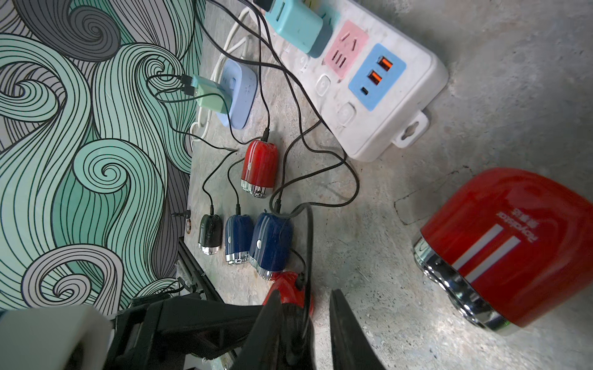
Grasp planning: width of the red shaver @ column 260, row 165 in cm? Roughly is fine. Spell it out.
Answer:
five centimetres
